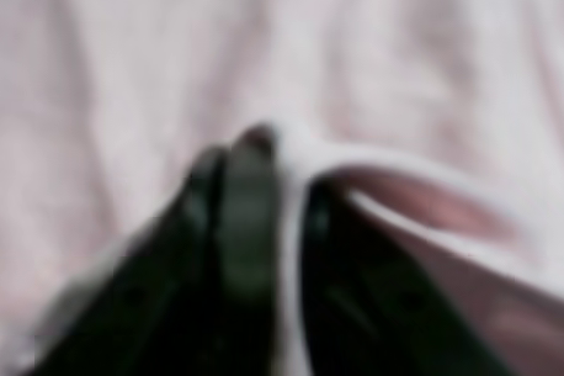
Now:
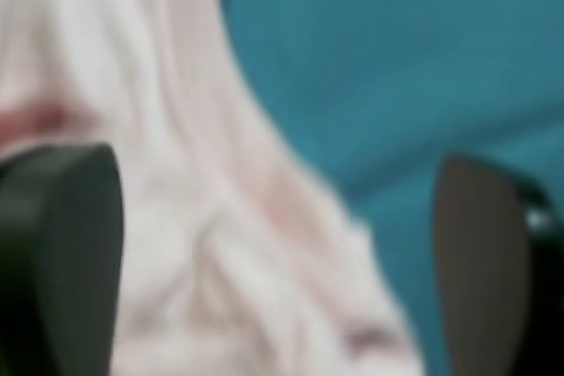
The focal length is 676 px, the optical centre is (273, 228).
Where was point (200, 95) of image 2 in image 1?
out of view
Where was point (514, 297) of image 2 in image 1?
on the gripper
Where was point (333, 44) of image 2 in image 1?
out of view
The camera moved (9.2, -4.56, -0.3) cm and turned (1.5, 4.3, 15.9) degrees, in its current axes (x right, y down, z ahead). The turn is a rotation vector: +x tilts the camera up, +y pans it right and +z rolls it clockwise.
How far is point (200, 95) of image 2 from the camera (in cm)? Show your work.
Match in image 1: out of view, so can't triangulate
Depth by eye ≈ 22.9 cm
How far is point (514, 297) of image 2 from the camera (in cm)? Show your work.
Match in image 1: it moves with the camera, so can't triangulate
Depth by eye ≈ 8.3 cm
